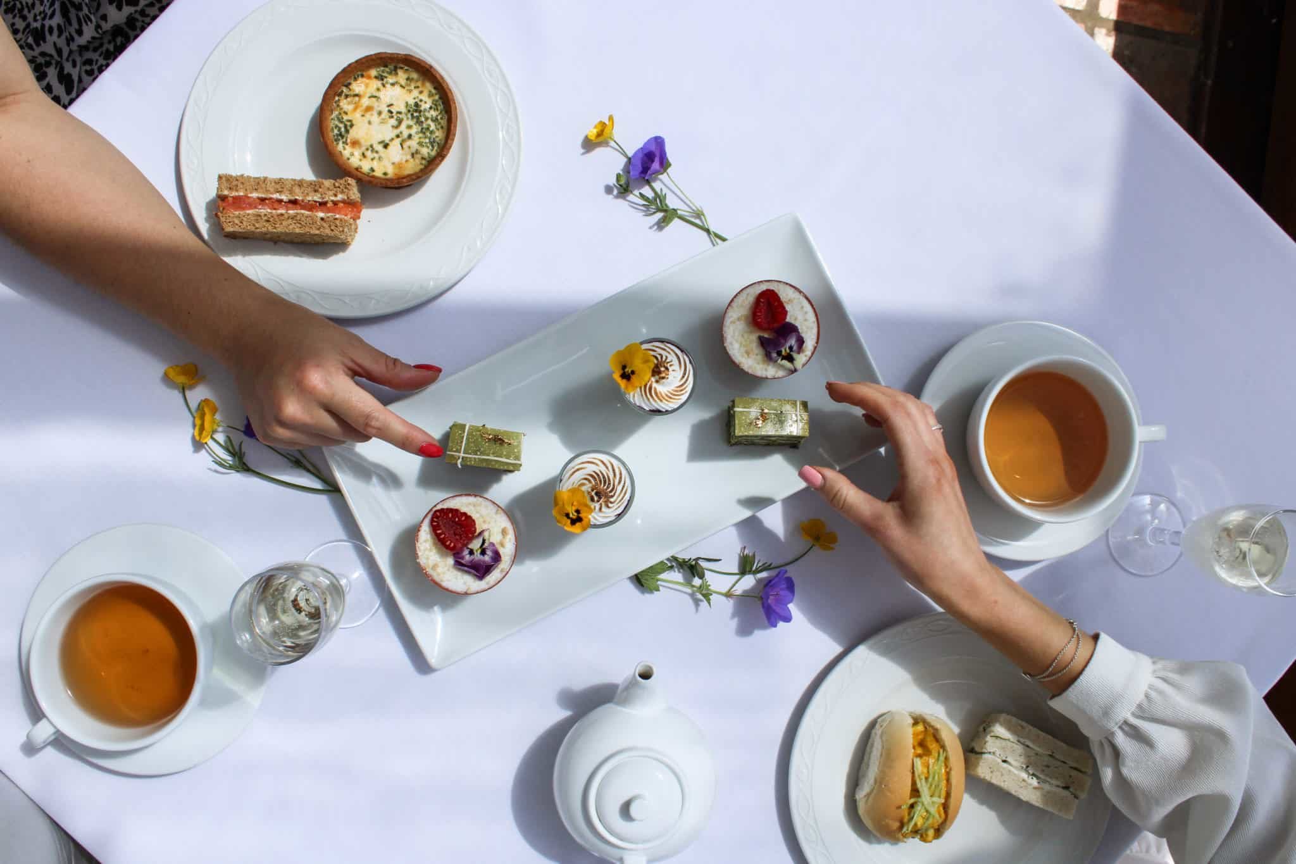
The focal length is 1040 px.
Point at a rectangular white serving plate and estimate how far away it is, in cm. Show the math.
Location: (605, 420)
Endpoints: (384, 568), (847, 311)
Size in the image = sqrt((847 - 384)^2 + (568 - 311)^2) = 530 px
Physical size ≈ 32.8 cm
Distance = focal length * physical size / size in the image = 1040 * 32.8 / 530 = 64.4 cm
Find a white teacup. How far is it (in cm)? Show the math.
Location: (1117, 440)
Endpoints: (969, 454), (1164, 428)
Size in the image = sqrt((1164 - 969)^2 + (454 - 428)^2) = 197 px
Physical size ≈ 11.6 cm
Distance = focal length * physical size / size in the image = 1040 * 11.6 / 197 = 61.2 cm
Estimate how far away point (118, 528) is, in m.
0.622
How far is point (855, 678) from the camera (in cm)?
63.9
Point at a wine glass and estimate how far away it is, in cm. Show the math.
Location: (306, 601)
Endpoints: (235, 638), (376, 565)
Size in the image = sqrt((376 - 235)^2 + (638 - 565)^2) = 159 px
Physical size ≈ 9.4 cm
Distance = focal length * physical size / size in the image = 1040 * 9.4 / 159 = 61.5 cm
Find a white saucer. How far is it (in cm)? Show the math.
Location: (212, 605)
Endpoints: (119, 527), (215, 753)
Size in the image = sqrt((215 - 119)^2 + (753 - 527)^2) = 246 px
Physical size ≈ 14.6 cm
Distance = focal length * physical size / size in the image = 1040 * 14.6 / 246 = 61.7 cm
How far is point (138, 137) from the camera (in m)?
0.630
